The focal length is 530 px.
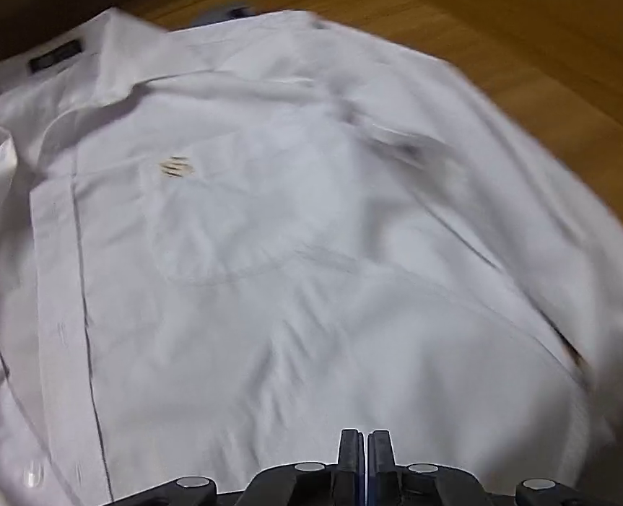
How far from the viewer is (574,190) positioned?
11.78 inches

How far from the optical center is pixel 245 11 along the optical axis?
50.7 centimetres

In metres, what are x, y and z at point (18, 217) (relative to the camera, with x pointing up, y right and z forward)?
(0.029, -0.200, 0.329)

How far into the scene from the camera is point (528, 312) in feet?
0.868

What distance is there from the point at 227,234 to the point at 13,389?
158 millimetres

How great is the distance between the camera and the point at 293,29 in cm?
40.4

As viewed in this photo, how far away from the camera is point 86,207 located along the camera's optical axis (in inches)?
13.37

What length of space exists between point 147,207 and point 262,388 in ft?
0.493

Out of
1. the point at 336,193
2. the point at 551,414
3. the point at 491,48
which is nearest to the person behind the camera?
the point at 551,414

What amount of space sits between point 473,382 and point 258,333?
0.365 feet

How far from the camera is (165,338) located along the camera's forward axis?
27.8 centimetres

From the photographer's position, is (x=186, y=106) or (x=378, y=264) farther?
(x=186, y=106)

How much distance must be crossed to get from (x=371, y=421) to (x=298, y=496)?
0.157 meters

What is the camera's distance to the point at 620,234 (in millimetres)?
283

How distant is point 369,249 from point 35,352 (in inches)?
8.06

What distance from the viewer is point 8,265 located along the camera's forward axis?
1.030ft

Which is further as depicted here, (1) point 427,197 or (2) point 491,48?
(2) point 491,48

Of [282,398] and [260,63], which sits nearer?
[282,398]

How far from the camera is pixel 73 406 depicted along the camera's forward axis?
0.260 meters

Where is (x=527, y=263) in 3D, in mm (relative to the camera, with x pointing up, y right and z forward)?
(-4, 120, 284)

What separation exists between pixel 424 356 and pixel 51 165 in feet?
0.984

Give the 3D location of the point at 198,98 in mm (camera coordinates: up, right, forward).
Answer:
(122, -89, 405)

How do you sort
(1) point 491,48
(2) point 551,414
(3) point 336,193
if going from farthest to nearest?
(1) point 491,48
(3) point 336,193
(2) point 551,414
